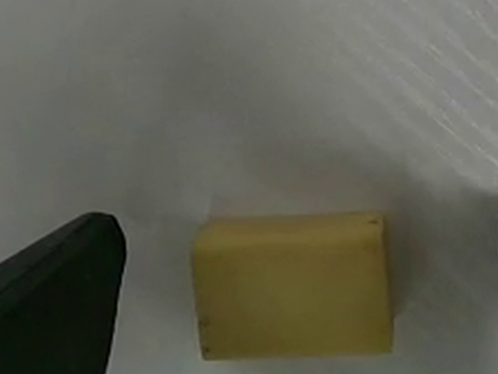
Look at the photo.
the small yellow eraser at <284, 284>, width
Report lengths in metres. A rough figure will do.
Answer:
0.03m
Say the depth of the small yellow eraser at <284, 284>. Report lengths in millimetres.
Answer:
144mm
